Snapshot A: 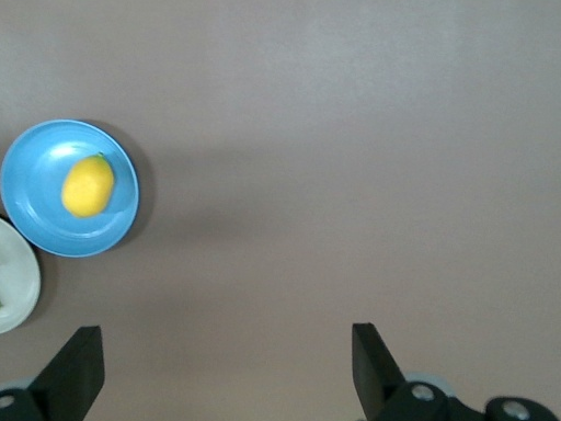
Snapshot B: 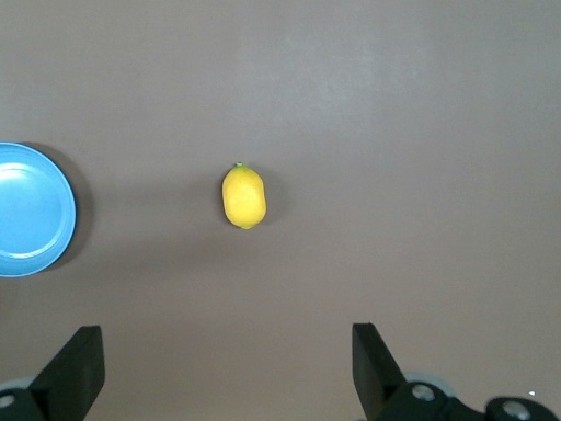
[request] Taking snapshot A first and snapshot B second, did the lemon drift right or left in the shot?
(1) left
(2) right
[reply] (2)
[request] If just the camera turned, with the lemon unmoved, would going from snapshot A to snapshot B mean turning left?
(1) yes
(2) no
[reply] (1)
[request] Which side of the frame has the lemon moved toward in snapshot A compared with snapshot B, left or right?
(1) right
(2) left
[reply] (2)
